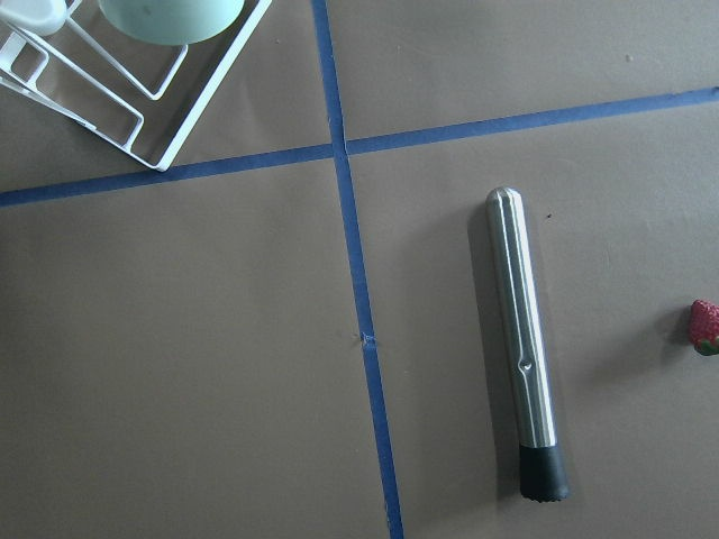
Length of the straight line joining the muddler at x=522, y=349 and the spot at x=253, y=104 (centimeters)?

24.6

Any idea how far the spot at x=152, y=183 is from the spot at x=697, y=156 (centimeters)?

37.6

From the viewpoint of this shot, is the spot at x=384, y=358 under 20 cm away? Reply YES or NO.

NO

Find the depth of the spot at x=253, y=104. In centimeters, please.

35.8

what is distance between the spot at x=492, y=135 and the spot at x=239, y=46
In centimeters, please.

18.2

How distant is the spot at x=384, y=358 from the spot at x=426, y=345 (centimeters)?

3.0

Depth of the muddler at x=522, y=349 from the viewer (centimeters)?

34.5

